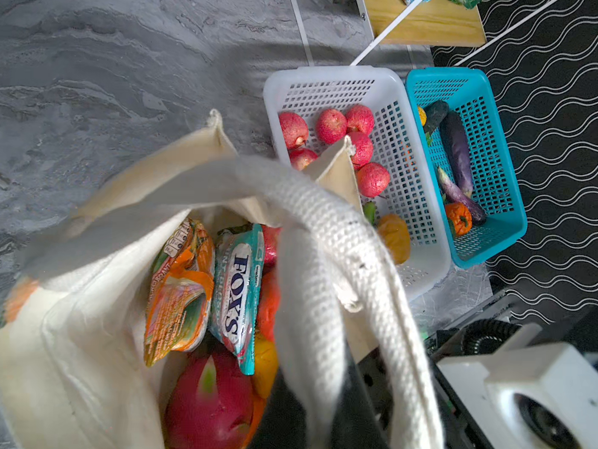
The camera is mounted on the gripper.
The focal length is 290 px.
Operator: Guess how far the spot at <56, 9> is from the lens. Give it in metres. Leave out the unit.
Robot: 0.423
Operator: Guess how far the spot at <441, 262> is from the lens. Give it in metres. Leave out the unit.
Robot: 0.482
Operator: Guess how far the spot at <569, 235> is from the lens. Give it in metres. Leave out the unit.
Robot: 0.556
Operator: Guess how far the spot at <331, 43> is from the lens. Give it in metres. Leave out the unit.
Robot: 0.595
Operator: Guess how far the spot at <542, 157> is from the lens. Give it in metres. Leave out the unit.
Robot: 0.574
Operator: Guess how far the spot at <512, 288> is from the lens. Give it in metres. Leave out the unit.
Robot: 0.673
